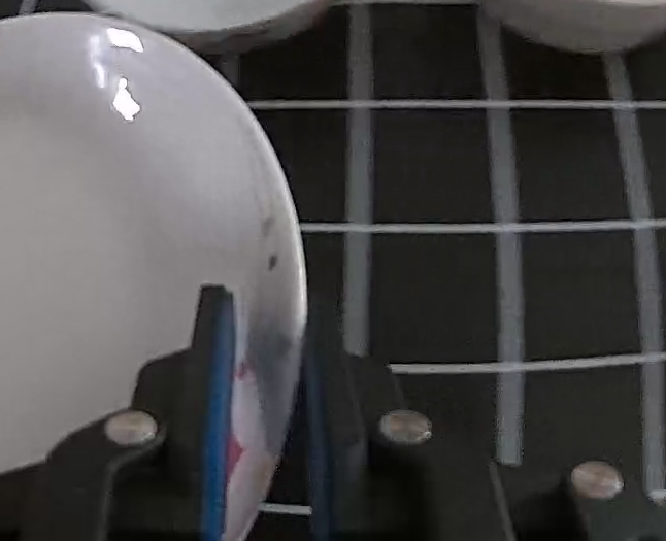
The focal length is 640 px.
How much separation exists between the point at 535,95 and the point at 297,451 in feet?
0.493

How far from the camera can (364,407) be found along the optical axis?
0.092m

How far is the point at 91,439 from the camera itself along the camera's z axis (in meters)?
0.078

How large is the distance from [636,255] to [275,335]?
144 mm

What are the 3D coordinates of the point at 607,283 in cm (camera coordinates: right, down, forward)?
(9.4, 0.8, 20.2)

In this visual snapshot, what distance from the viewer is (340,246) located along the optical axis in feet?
0.693

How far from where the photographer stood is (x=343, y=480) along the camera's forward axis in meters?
0.080

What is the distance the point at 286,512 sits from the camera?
19.0 cm

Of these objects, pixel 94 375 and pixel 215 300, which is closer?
pixel 215 300

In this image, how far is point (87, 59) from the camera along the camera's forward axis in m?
0.148

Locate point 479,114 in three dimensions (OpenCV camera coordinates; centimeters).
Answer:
(5.4, -5.5, 21.9)

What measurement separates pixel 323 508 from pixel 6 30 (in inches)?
6.07

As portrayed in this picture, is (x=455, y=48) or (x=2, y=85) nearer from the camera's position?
(x=2, y=85)

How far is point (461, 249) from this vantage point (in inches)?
8.20

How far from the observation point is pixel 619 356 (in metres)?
0.196

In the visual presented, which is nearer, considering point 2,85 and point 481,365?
point 2,85

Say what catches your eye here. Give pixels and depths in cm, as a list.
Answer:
- black-and-white checked tablecloth (467, 165): 21.5 cm

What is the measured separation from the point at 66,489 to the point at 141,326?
0.256ft
